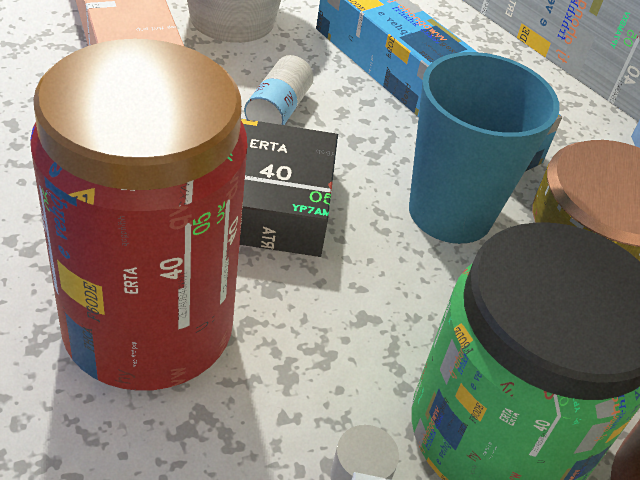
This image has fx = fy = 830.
Input: Looking at this photo, what's the depth of the cup at [467, 155]?
A. 18.9 centimeters
B. 4.1 centimeters
C. 8.8 centimeters
D. 40.4 centimeters
Output: D
Input: Judging by depth only, is the jar at [533, 358] nearer to the viewer than the battery at [280, 91]?
A. Yes
B. No
Output: A
Input: Please report the distance between the lens and the surface at [288, 359].
A. 39.1 centimeters
B. 20.5 centimeters
Output: A
Input: Of the surface at [130, 252] and the surface at [168, 366], is the latter farther from the camera?
A. Yes
B. No
Output: A
Input: Please tell me the depth of the surface at [252, 118] as seen from the camera.
A. 30.6 centimeters
B. 131.8 centimeters
C. 49.8 centimeters
D. 81.0 centimeters
Output: C
